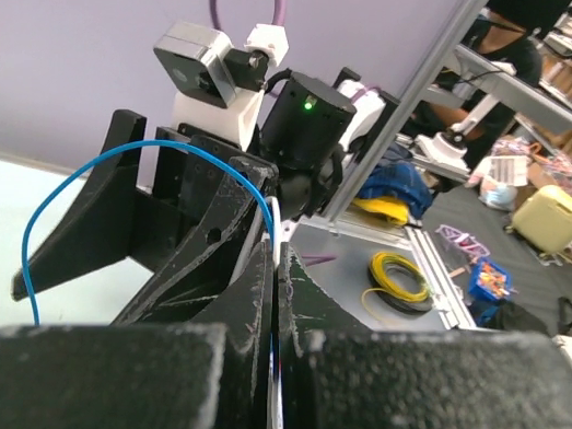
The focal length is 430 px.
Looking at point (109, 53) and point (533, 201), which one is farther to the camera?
point (533, 201)

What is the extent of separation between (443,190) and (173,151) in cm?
153.4

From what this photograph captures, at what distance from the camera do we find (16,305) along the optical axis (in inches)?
20.41

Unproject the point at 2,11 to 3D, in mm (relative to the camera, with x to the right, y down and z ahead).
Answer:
(-419, -300, 611)

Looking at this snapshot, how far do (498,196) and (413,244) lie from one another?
3.053 metres

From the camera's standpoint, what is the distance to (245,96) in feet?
0.814

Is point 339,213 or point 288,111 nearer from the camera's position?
point 288,111

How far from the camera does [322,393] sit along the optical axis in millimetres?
33

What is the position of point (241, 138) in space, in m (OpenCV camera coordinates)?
(-0.027, -0.045, 0.254)

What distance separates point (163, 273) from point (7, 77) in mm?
653

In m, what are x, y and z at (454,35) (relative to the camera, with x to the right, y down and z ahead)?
(0.284, -0.302, 0.711)

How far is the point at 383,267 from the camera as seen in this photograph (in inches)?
33.76

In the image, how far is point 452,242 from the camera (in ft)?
9.287

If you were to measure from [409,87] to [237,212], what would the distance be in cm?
65.1

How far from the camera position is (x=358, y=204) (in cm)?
98.8

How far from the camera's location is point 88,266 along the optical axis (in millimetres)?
264

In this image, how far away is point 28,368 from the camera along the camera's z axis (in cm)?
3.2

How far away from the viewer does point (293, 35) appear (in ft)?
2.276

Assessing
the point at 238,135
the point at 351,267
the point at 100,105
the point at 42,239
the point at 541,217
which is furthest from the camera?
the point at 541,217

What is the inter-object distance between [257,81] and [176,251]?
0.103 meters

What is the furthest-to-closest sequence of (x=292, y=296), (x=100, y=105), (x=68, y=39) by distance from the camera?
(x=100, y=105)
(x=68, y=39)
(x=292, y=296)

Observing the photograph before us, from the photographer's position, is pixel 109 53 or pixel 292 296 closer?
pixel 292 296

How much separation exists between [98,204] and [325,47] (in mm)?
567
